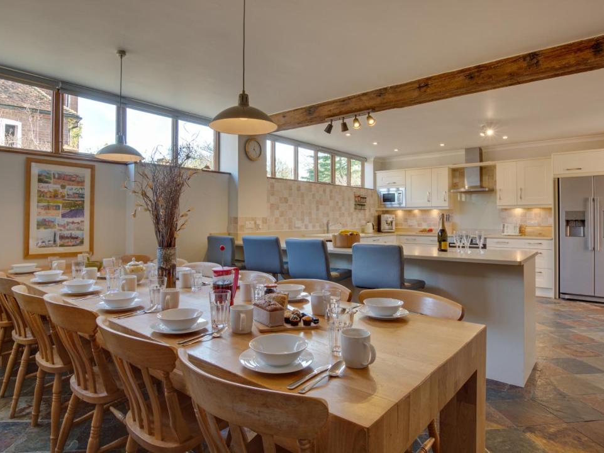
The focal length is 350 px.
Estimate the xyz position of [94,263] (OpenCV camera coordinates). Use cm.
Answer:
(-168, 30, 284)

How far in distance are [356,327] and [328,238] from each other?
3.79 metres

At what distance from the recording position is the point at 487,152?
21.2 ft

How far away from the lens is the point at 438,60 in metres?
2.96

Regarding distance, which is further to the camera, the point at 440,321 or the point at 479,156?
the point at 479,156

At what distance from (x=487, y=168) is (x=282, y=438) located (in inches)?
259

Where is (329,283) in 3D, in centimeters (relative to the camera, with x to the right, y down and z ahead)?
(16, 33, 205)

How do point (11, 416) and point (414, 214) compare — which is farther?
point (414, 214)

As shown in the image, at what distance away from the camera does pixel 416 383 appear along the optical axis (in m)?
0.91

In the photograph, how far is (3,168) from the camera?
298 cm

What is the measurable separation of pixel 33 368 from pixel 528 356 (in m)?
3.75

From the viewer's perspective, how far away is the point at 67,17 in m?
2.30

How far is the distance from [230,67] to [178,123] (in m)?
1.59

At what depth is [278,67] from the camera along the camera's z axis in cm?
306

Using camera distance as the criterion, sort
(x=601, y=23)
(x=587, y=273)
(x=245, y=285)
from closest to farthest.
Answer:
(x=245, y=285)
(x=601, y=23)
(x=587, y=273)

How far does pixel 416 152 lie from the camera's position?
697cm

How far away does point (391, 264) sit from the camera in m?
2.69

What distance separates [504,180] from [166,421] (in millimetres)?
6296

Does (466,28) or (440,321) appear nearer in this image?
(440,321)

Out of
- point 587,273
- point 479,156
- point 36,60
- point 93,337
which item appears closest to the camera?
point 93,337

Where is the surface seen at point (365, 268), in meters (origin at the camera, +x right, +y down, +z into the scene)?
(0.50, 0.34, 2.84)

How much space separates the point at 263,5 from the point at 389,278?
6.70ft

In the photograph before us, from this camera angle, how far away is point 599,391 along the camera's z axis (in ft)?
8.06
